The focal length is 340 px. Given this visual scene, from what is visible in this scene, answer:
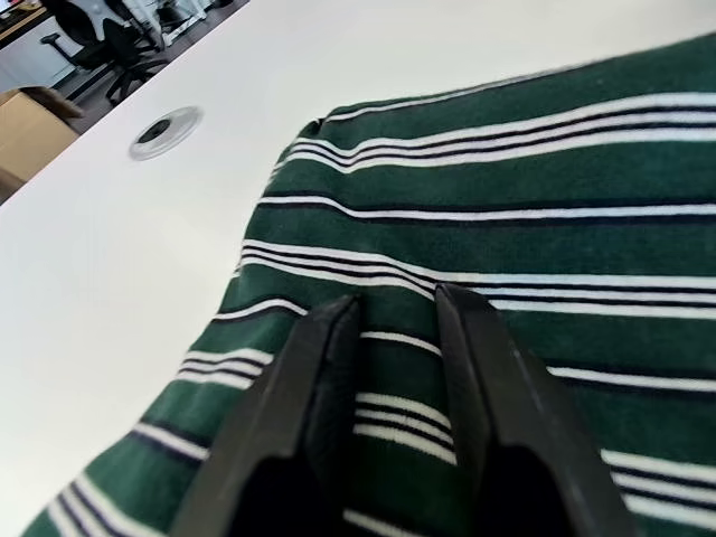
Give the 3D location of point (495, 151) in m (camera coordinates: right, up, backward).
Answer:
(0.043, 0.046, -0.116)

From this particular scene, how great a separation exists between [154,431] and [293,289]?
0.182 ft

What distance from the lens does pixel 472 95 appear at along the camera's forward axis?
0.13m

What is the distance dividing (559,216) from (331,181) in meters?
0.08

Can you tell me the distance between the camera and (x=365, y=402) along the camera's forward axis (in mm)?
85

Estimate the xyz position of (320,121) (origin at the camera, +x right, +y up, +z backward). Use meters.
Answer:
(-0.026, 0.092, -0.189)

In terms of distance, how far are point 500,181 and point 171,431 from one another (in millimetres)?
120

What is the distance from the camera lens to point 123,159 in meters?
0.28

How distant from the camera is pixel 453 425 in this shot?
0.07m

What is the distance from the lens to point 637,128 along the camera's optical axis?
0.10 metres

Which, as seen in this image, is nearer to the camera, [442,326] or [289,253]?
[442,326]

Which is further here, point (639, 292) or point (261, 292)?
point (261, 292)

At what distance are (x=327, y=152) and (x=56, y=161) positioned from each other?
33.6 centimetres

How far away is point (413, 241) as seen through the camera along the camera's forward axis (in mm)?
114

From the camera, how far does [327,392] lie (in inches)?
2.51

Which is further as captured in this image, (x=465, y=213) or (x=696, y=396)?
(x=465, y=213)

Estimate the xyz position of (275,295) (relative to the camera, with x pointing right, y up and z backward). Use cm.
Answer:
(-3.1, -0.3, -11.5)

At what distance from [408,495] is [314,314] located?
4.6 centimetres

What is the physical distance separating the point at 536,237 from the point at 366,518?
0.09m

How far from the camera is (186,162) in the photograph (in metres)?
0.25

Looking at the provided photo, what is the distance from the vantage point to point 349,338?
8.3 centimetres
